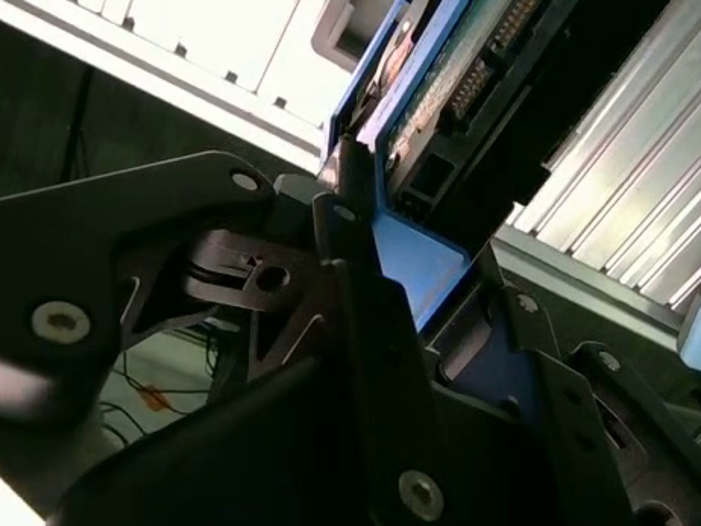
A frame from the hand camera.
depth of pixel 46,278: 2.9 in
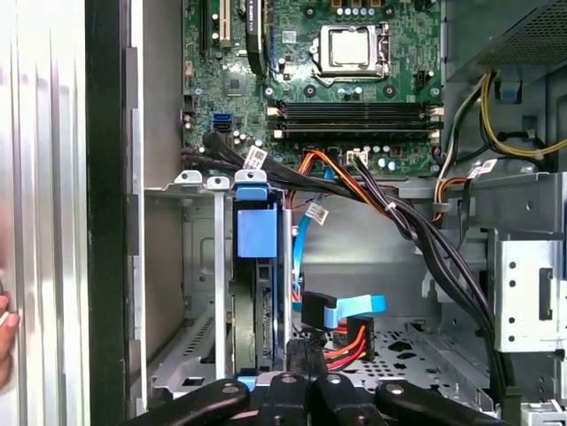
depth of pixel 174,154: 11.9 in
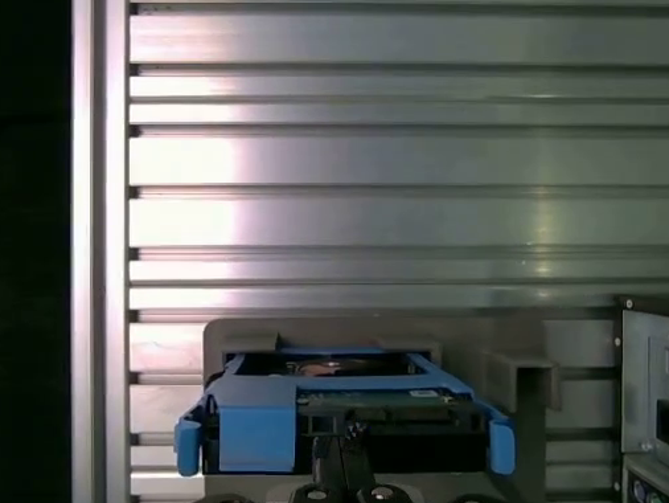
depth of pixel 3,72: 43.0 in
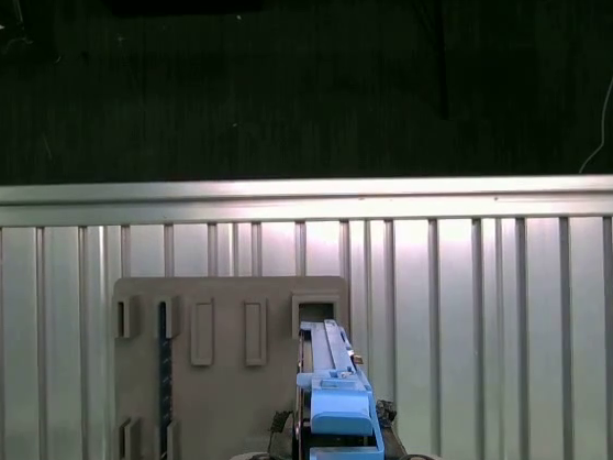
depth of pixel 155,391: 14.8 in
